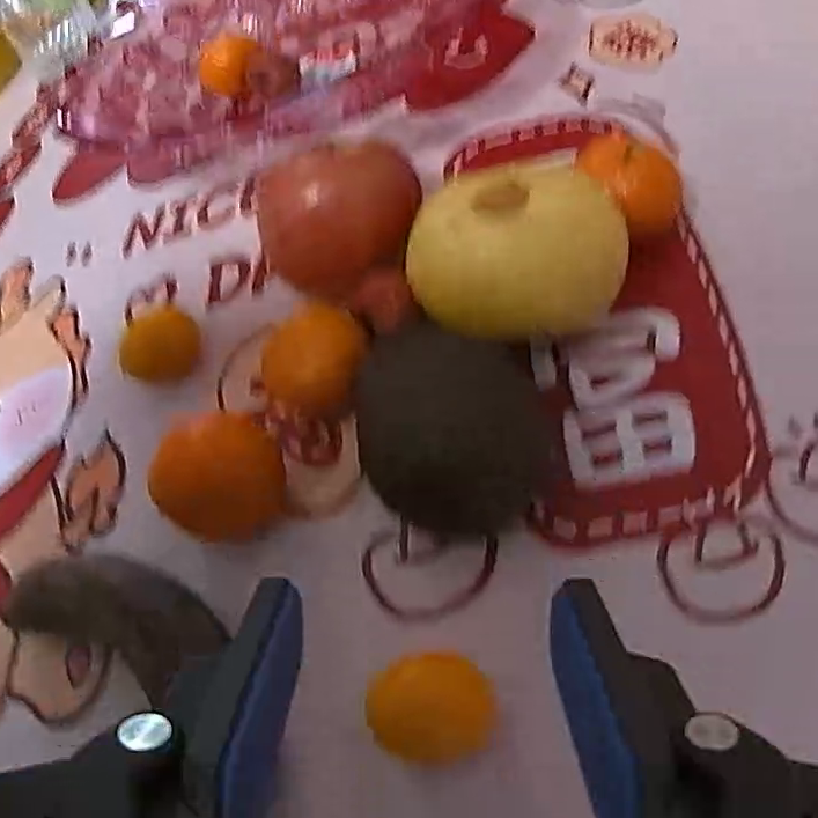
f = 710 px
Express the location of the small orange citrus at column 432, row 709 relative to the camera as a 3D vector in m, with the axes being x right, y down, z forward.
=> [0.002, 0.077, 0.174]
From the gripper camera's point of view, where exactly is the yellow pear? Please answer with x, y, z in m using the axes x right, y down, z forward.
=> [0.029, -0.048, 0.205]
